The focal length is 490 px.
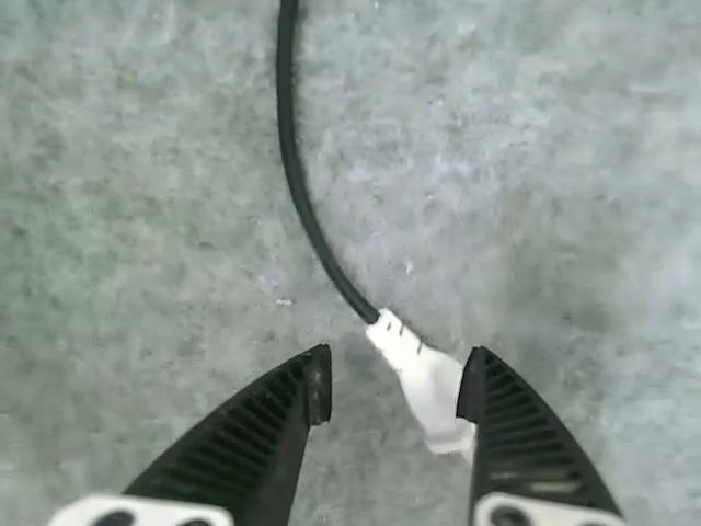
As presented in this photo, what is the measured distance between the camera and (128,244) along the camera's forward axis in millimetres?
129

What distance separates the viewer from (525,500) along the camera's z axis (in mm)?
75

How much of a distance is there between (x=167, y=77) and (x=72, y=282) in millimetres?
62

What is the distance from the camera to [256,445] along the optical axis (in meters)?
0.09

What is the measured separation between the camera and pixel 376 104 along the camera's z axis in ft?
0.38

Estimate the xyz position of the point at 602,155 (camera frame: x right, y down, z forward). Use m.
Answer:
(0.060, -0.027, 0.123)

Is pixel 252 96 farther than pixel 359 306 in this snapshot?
No

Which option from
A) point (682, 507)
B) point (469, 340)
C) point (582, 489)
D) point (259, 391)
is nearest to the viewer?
point (582, 489)

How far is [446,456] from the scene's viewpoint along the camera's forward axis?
16.8 centimetres

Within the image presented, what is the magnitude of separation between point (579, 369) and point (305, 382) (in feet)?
0.30

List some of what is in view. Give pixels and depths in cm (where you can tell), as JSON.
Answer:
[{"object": "white two-prong plug", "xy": [427, 389], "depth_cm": 15.3}, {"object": "plug cord", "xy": [297, 163]}]

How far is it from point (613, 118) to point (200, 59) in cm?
9.7

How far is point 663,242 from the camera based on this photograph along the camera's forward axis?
13.4cm

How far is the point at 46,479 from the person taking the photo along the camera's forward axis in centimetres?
16.7

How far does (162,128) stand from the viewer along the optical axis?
0.382 ft

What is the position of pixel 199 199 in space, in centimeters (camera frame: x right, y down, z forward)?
(-4.1, -1.6, 12.5)

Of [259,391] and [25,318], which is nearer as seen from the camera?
[259,391]

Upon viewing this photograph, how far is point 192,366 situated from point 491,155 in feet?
0.34
